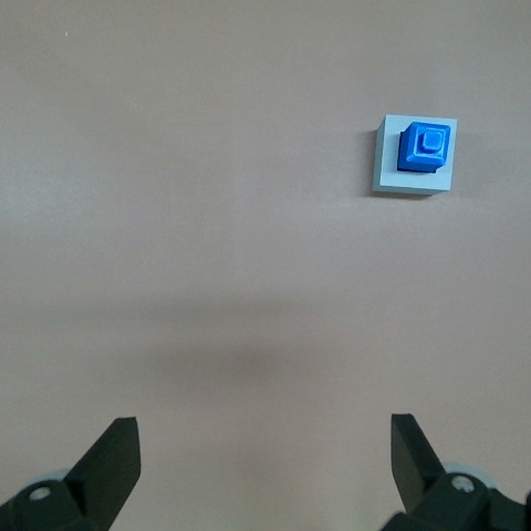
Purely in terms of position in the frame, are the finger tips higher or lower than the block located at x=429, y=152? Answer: lower
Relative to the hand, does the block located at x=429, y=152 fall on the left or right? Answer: right
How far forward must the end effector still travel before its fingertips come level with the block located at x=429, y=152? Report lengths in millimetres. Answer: 369
